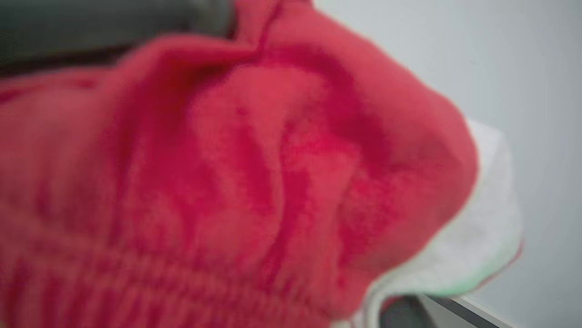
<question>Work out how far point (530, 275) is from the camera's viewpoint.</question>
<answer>465 mm</answer>
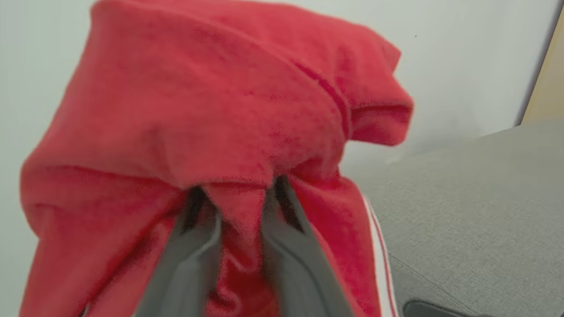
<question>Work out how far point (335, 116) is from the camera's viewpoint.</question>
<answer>98 mm</answer>
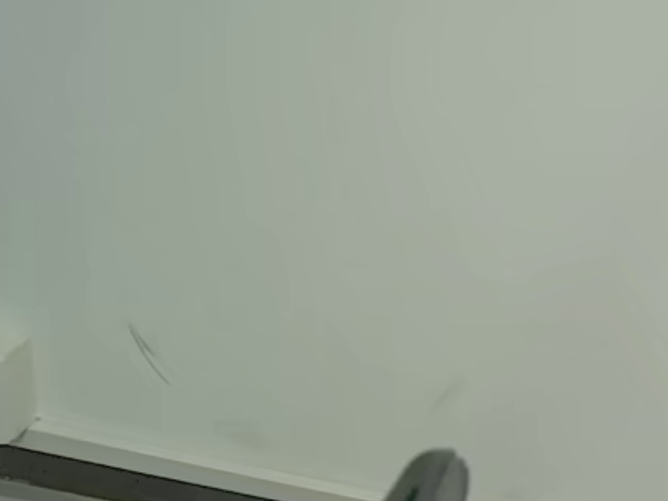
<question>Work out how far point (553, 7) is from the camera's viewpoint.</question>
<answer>604 mm</answer>
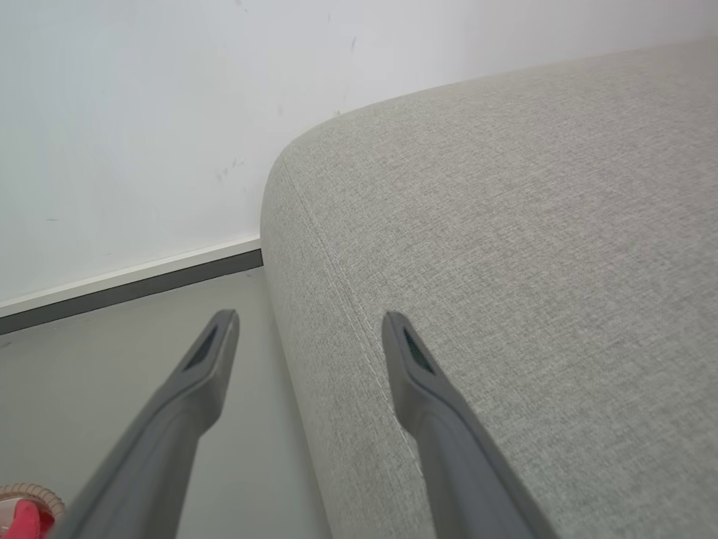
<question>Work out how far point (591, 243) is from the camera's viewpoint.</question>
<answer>174 mm</answer>
